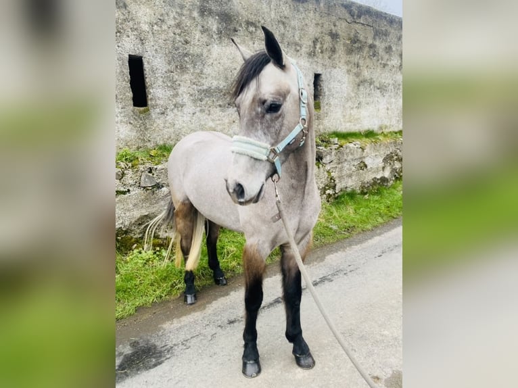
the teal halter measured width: 0.3 m
